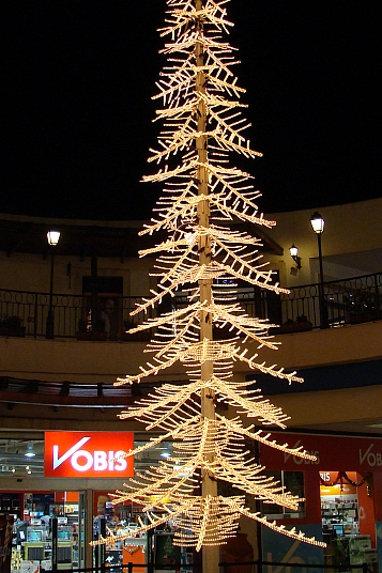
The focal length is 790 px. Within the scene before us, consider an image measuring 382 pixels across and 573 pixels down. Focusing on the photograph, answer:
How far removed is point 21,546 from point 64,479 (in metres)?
1.70

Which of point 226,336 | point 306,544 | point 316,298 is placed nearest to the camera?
point 306,544

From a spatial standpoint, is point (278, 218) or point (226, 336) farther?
point (278, 218)

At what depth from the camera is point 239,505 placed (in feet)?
30.7

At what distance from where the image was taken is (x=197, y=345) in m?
9.56

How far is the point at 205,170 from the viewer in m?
10.1

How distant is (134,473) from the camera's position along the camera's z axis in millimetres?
16525

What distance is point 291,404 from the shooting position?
54.3 feet

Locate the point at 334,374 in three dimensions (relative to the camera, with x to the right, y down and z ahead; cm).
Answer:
(290, 179, 1596)

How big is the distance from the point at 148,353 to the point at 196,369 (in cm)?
108

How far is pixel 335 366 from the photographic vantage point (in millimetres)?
15959

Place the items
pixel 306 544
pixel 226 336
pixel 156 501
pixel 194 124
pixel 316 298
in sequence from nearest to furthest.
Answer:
pixel 156 501, pixel 194 124, pixel 306 544, pixel 226 336, pixel 316 298

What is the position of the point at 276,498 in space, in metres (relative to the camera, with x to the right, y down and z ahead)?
(0.99, 2.47, 9.14)

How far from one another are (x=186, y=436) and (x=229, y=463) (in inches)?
24.3

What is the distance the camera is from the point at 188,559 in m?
15.4

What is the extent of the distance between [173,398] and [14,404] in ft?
25.2

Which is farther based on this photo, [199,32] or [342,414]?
[342,414]

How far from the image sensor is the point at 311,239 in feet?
70.7

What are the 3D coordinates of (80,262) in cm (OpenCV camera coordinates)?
(-281, -61, 2004)

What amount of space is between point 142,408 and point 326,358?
7192 millimetres

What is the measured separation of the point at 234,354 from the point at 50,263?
10.8m

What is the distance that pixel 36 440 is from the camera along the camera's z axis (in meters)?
16.3
